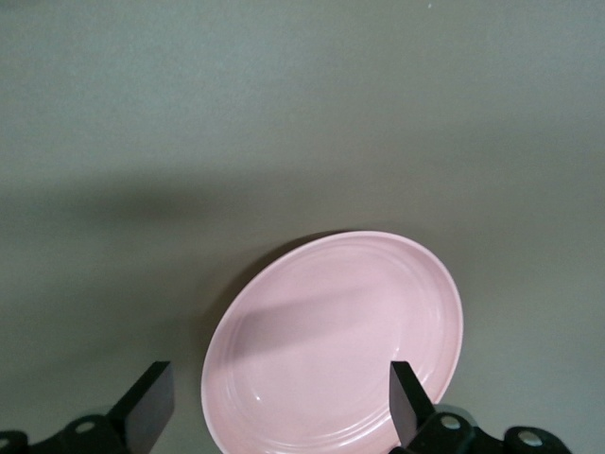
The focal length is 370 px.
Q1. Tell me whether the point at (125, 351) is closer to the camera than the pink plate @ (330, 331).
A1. yes

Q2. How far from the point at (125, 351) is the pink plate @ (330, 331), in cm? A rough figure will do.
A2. 14 centimeters

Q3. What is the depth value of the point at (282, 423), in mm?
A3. 271 millimeters

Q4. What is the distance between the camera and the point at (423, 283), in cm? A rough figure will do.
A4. 27 centimeters

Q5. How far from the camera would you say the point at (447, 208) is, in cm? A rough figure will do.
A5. 28 centimeters

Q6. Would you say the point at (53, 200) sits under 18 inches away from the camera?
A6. yes

